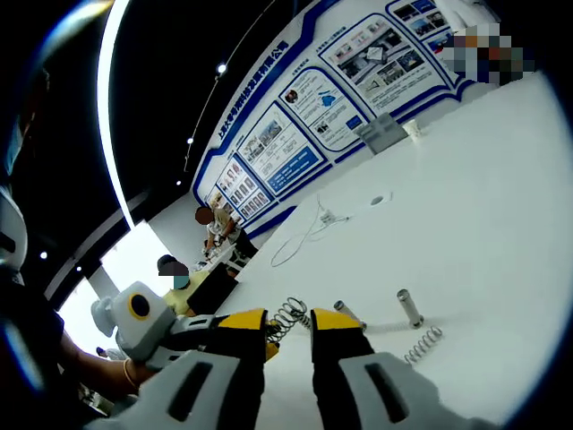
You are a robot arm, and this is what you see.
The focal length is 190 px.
The point at x=351, y=108 is at a depth of one hundred seventy-four centimetres.
Looking through the camera, the point at x=265, y=67 is about one hundred eighty-three centimetres away.
From the viewpoint of this photo, the loose spring seen at x=423, y=339 is twelve centimetres away.
Measured from the camera, the closer of the point at x=315, y=256 and the point at x=286, y=202 is the point at x=315, y=256.
Looking at the point at x=294, y=59 and the point at x=267, y=99, what sits nearer the lens is the point at x=294, y=59.
